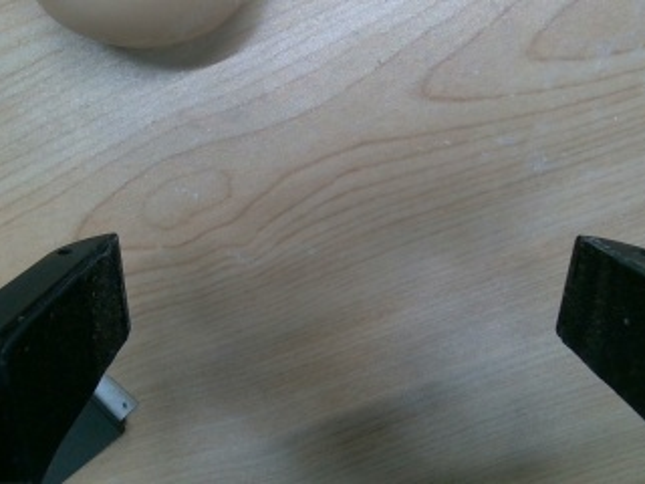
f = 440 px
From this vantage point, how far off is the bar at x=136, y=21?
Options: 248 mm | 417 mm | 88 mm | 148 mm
88 mm
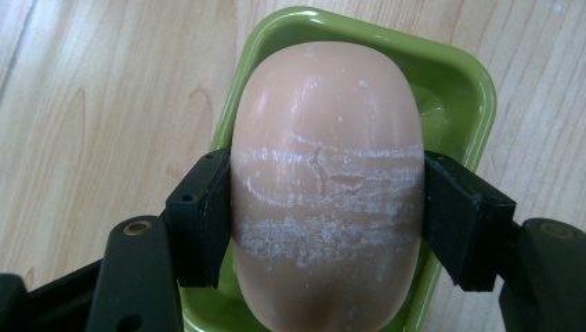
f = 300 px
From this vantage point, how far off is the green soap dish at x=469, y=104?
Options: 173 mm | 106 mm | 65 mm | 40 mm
106 mm
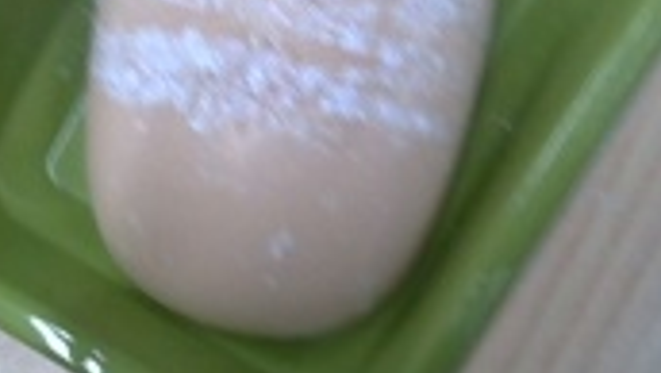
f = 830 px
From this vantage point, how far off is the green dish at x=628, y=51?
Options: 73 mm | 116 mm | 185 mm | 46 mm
116 mm
